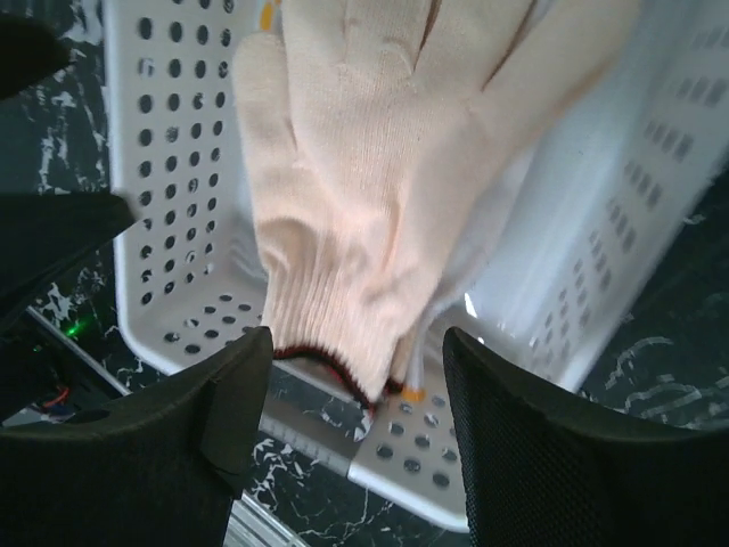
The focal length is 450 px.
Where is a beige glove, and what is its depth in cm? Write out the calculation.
Position in the image: (365, 194)
Edges: (246, 39), (508, 209)
Size in pixels = sqrt((508 - 246)**2 + (209 - 39)**2) = 312 px
Real size ~ 14.1 cm
Depth = focal length * real size / size in pixels = 450 * 14.1 / 312 = 20.3 cm
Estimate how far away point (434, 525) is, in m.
0.327
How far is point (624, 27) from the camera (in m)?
0.132
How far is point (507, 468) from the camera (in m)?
0.083
